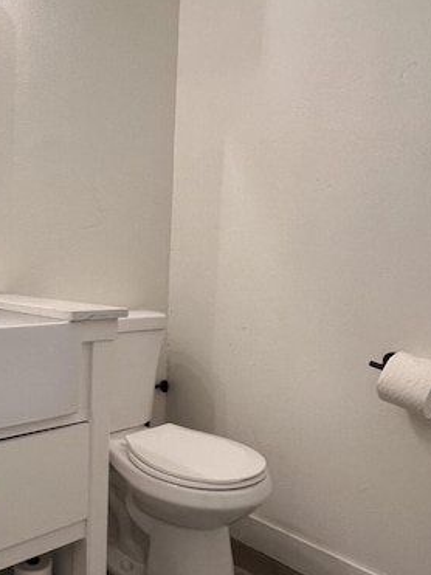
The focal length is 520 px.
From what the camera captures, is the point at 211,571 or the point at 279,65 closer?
the point at 211,571

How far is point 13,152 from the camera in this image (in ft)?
4.96

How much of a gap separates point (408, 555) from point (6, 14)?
1.91 meters

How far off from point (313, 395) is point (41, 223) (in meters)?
1.02

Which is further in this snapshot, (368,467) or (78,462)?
(368,467)

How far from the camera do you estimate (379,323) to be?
1607mm

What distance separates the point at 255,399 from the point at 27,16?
1424mm

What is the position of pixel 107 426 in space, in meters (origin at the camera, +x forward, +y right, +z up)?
(1.15, -0.25, -0.32)

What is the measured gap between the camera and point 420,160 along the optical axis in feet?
5.09

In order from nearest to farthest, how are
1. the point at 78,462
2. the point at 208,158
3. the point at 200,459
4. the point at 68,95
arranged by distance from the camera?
the point at 78,462
the point at 200,459
the point at 68,95
the point at 208,158

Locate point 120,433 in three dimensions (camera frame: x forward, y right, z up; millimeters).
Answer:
(1583, -310, -462)

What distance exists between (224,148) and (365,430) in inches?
41.1

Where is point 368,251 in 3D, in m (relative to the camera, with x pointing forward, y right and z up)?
(1.63, 0.41, 0.09)

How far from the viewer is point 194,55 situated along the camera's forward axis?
2.01m

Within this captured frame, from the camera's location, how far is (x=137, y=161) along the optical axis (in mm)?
1917

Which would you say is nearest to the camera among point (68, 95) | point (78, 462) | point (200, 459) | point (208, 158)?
point (78, 462)

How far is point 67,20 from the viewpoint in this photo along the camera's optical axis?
5.40ft

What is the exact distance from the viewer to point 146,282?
6.54 ft

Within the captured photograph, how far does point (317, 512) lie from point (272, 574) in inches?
10.0

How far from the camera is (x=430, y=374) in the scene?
4.69ft

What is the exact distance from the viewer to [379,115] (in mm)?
1614

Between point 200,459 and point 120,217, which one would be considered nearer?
point 200,459

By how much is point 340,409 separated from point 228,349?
44 cm
